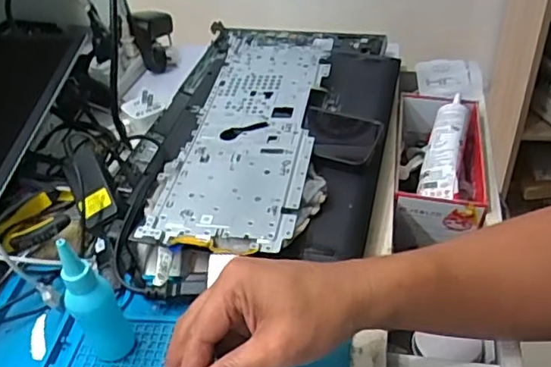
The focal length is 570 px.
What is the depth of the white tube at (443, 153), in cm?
63.2
